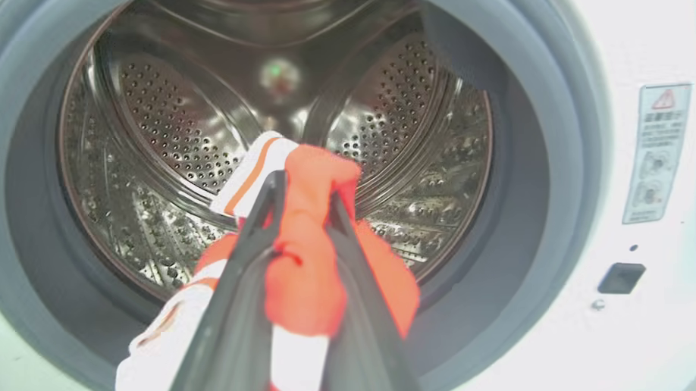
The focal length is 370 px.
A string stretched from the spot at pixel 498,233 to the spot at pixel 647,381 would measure 5.6 inches.
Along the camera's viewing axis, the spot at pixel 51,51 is 5.1 inches out.
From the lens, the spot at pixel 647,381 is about 10.9 inches away.
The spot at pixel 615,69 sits 6.8 inches from the camera.
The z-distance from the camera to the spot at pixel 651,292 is 9.9 inches.
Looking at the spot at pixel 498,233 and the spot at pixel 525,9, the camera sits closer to the spot at pixel 525,9.
